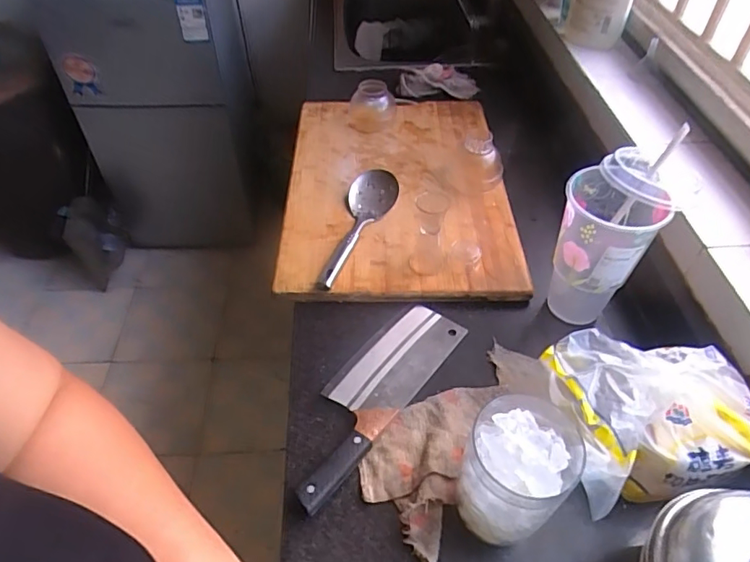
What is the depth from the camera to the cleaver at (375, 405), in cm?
58.6
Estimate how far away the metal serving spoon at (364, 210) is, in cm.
74.5
